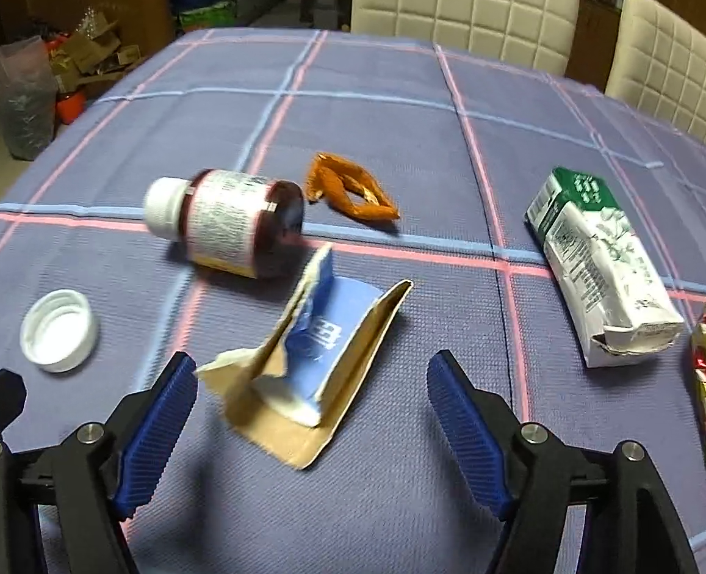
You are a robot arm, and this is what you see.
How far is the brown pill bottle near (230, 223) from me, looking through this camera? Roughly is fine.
14 cm
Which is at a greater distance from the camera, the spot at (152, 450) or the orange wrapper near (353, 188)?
the orange wrapper near (353, 188)
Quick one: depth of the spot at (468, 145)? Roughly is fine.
26 cm
